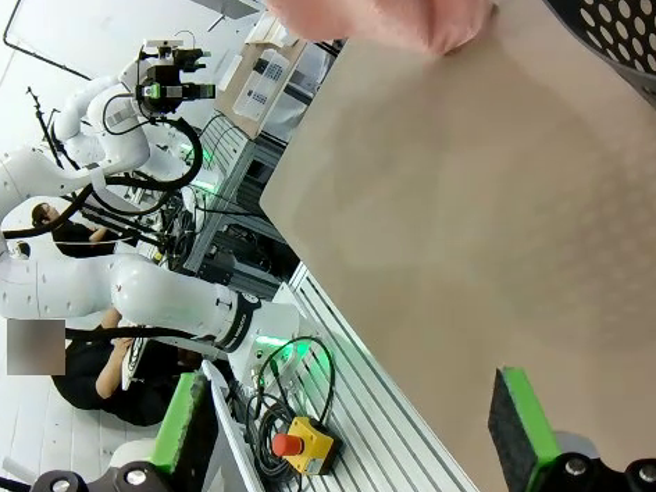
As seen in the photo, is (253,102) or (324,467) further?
(253,102)

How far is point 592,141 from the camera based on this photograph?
1.470 ft

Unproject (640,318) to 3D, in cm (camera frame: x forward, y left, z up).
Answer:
(34.9, -25.1, -5.9)

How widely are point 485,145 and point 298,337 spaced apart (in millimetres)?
596

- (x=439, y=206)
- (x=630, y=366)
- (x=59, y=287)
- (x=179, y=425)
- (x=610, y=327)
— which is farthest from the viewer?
(x=59, y=287)

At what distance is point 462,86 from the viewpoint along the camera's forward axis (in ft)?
2.16

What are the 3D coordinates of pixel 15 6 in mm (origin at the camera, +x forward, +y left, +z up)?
(2877, 2282, 1746)

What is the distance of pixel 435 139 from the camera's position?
669mm

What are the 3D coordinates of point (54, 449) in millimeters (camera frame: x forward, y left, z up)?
(2424, 1568, -1161)

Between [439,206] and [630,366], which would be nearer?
[630,366]

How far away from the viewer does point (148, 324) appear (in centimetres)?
89.5

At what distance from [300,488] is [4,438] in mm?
2319

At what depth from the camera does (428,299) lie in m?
0.57

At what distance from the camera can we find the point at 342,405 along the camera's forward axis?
0.85 meters

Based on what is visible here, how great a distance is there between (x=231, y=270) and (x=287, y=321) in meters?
1.46

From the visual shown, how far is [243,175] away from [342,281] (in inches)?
57.58

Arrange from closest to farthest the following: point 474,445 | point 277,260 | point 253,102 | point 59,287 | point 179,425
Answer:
point 179,425
point 474,445
point 59,287
point 253,102
point 277,260

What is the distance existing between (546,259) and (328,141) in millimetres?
580

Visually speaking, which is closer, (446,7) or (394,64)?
(446,7)

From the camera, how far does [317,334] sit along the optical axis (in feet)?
3.28

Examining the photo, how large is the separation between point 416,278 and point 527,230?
16.1 centimetres

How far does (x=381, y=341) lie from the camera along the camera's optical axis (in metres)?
0.61

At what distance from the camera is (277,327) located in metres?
1.02
